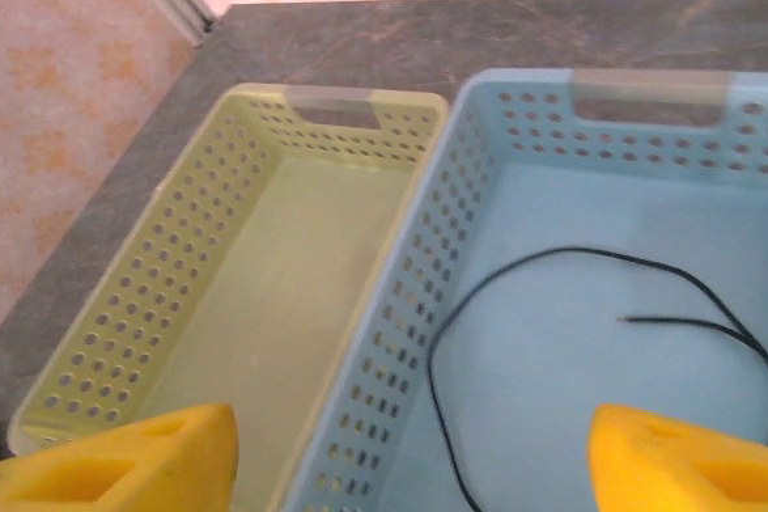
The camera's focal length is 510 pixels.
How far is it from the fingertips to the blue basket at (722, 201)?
roughly 11.4 in
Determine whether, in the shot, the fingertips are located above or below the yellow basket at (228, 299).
below
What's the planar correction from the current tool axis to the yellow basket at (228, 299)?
left by 5.9 in, down by 6.1 in
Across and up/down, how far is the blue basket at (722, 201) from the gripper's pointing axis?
right by 7.4 in, down by 1.7 in
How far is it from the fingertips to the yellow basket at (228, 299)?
roughly 13.9 in
